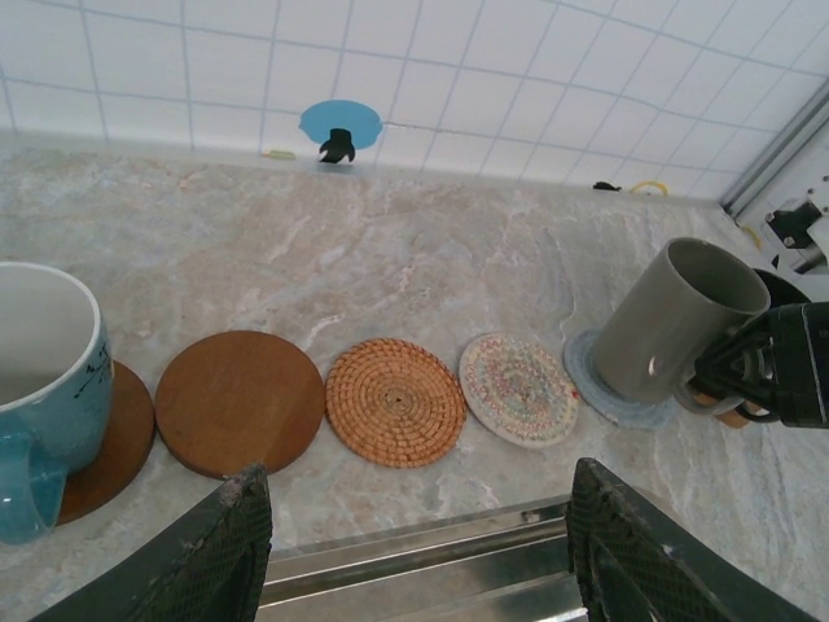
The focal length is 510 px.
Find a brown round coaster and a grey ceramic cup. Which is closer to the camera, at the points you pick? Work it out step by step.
Brown round coaster: pixel (114, 441), depth ≈ 29.8 cm
Grey ceramic cup: pixel (674, 324), depth ≈ 36.1 cm
Depths: 29.8 < 36.1
Answer: brown round coaster
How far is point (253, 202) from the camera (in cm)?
48.0
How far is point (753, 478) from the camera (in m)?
0.431
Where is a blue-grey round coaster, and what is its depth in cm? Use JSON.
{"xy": [599, 393], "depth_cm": 43.6}
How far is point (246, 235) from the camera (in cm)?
45.1
